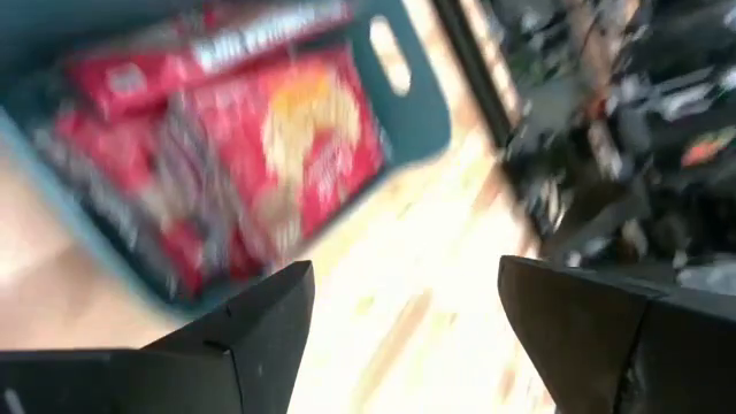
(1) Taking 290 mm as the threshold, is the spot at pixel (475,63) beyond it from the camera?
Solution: Yes
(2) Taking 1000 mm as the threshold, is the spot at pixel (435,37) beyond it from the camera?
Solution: No
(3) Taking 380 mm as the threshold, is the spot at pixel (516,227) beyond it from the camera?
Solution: Yes
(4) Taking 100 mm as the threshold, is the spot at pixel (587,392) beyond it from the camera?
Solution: No
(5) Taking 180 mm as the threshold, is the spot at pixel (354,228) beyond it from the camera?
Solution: Yes
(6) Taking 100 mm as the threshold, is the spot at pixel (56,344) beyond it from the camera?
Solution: Yes
